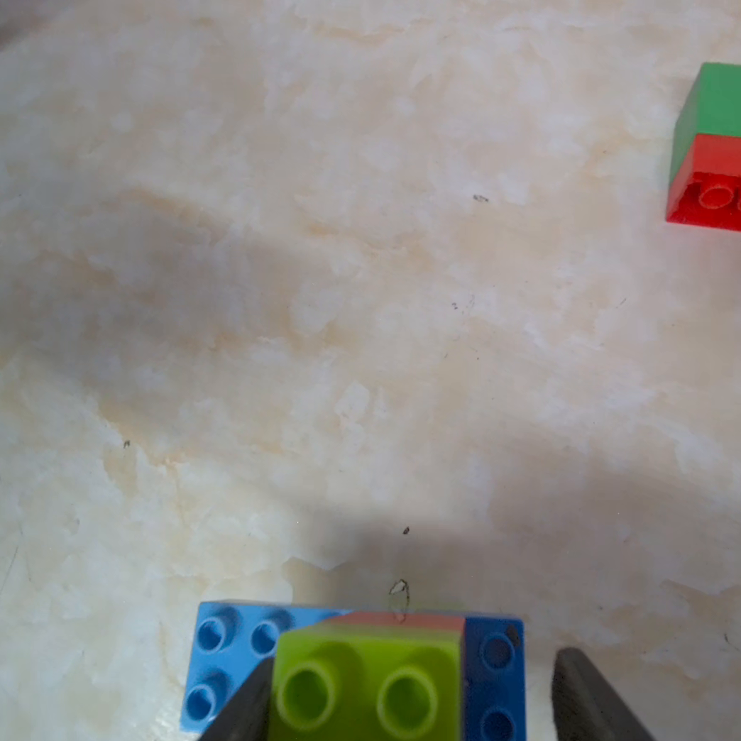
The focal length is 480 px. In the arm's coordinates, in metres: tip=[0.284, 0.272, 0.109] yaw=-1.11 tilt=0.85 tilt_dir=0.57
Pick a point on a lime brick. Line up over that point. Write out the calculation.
Lime brick: pixel (361, 738)
Spot straight below the gripper: (424, 681)
Gap right in the picture ~ -0.007 m
Gap up in the picture ~ -0.005 m
Picture right, in the arm's axes = (cos(yaw), sin(yaw)) = (cos(-1.11), sin(-1.11)) = (0.445, -0.896)
Picture up, in the arm's axes = (-sin(yaw), cos(yaw)) = (0.896, 0.445)
Move = gap right * picture right + gap up * picture up = -0.007 * (0.445, -0.896) + (-0.005) * (0.896, 0.445) = (-0.008, 0.004) m
New position = tip + move = (0.284, 0.272) + (-0.008, 0.004) = (0.276, 0.276) m
Distance to move = sqrt((-0.008)**2 + 0.004**2) = 0.009 m
Lined up already (within 0.02 m)? 0.009 < 0.02, so yes
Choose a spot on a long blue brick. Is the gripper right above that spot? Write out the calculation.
Long blue brick: pixel (230, 663)
Spot straight below the gripper: (424, 681)
Gap right in the picture ~ -0.055 m
Gap up in the picture ~ 0.000 m
Picture right, in the arm's axes = (cos(yaw), sin(yaw)) = (cos(-1.11), sin(-1.11)) = (0.445, -0.896)
Picture up, in the arm's axes = (-sin(yaw), cos(yaw)) = (0.896, 0.445)
Move = gap right * picture right + gap up * picture up = -0.055 * (0.445, -0.896) + 0.000 * (0.896, 0.445) = (-0.024, 0.049) m
New position = tip + move = (0.284, 0.272) + (-0.024, 0.049) = (0.260, 0.321) m
Distance to move = sqrt((-0.024)**2 + 0.049**2) = 0.055 m
Lined up (within 0.02 m)? 0.055 >= 0.02, so no
